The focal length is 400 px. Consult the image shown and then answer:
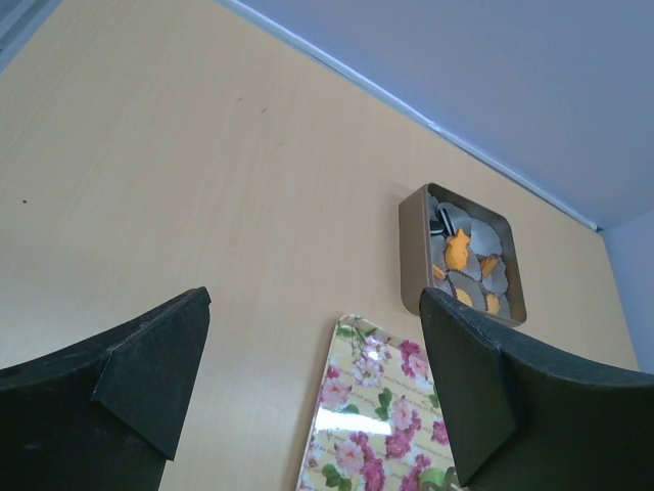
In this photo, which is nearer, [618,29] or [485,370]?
[485,370]

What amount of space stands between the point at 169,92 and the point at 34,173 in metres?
0.177

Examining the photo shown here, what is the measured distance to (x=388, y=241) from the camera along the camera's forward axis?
1.815 feet

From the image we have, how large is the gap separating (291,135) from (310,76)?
13.3cm

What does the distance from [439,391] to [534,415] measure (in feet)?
0.200

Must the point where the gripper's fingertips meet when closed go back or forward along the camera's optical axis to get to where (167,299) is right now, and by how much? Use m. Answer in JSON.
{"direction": "forward", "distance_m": 0.224}

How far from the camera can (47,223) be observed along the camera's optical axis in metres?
0.347

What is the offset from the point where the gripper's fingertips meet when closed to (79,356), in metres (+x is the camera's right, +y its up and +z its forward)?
(-0.047, -0.006, -0.066)

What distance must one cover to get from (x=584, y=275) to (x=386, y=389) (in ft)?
1.913

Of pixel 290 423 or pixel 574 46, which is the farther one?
pixel 574 46

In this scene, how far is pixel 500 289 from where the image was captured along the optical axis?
1.925 ft

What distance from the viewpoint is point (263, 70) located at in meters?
0.561

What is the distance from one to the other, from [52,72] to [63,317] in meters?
0.257

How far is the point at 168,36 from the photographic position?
498 mm

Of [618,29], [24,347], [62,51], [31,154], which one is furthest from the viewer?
[618,29]

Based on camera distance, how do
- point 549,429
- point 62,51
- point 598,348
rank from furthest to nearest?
1. point 598,348
2. point 62,51
3. point 549,429

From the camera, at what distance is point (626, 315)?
83.6 cm

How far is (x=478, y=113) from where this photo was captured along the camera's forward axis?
0.718 metres

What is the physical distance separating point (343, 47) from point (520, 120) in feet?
1.133

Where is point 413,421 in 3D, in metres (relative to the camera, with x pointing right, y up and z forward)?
(0.095, -0.194, 0.454)

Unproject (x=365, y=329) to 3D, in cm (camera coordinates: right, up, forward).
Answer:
(4.2, -9.2, 47.0)

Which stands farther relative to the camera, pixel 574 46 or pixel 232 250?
pixel 574 46

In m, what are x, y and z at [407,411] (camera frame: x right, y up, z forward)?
(0.088, -0.183, 0.455)

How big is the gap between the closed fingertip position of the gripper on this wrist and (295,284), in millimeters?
303

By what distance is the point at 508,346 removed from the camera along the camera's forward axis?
3.44 inches

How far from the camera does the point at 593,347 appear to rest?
0.717 metres

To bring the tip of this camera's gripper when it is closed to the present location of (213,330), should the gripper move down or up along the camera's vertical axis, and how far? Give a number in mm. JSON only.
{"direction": "down", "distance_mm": 60}
